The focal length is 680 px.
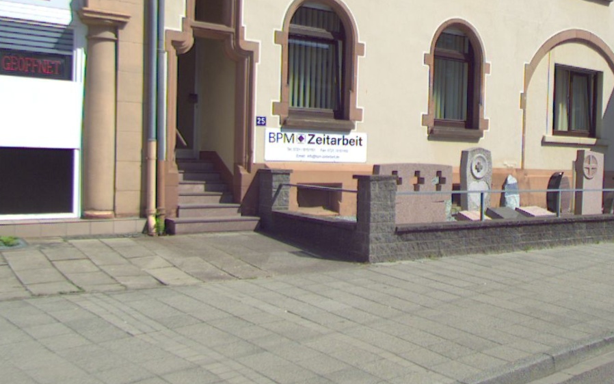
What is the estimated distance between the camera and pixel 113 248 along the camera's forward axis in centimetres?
856

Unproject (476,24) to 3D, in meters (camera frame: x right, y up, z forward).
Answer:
(3.37, 3.17, 13.05)

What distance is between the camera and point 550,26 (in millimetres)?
14200

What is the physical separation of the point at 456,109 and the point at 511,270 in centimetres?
552

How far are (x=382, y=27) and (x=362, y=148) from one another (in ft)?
6.94

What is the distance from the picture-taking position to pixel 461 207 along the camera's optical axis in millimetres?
11377

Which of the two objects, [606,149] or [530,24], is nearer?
[530,24]

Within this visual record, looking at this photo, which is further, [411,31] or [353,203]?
[411,31]

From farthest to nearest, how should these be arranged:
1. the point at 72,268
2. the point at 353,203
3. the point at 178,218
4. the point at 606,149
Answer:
1. the point at 606,149
2. the point at 178,218
3. the point at 353,203
4. the point at 72,268

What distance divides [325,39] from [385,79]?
4.49 feet

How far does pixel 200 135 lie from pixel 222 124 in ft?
1.27

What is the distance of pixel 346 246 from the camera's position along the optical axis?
8153 millimetres

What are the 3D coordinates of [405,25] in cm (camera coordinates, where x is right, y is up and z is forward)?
(180, 291, 1215)

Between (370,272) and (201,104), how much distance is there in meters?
4.32

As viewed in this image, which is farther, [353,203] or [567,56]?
[567,56]

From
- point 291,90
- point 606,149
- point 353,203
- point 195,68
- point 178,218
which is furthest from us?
point 606,149

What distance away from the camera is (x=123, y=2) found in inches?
377

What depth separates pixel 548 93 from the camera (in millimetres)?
15135

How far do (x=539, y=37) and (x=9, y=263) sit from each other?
11086mm

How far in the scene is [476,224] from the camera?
920 centimetres

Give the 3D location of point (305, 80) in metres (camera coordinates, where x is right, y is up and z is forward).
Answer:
(0.00, 1.90, 12.06)

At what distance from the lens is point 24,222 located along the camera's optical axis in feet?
29.9

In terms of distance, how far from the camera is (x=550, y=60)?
14498 mm
